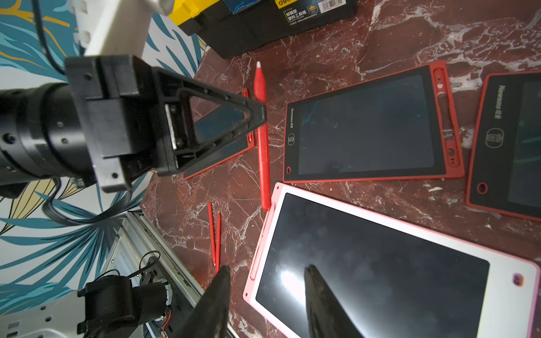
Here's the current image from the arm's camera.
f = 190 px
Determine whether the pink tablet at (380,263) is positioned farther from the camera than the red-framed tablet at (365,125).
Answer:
No.
